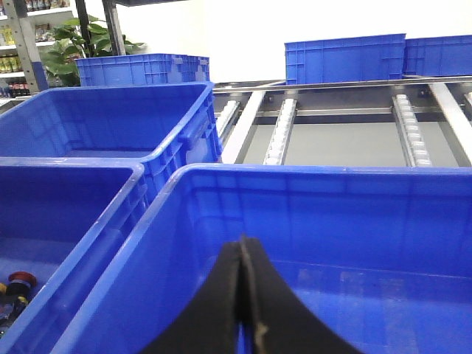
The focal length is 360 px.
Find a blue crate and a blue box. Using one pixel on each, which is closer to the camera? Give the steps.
Blue crate: at (359, 58), depth ≈ 136.8 cm
Blue box: at (68, 215), depth ≈ 58.5 cm
Compare the depths: 58.5 < 136.8
Closer to the camera: blue box
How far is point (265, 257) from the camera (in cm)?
9.8
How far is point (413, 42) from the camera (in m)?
1.610
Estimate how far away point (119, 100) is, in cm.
83.1
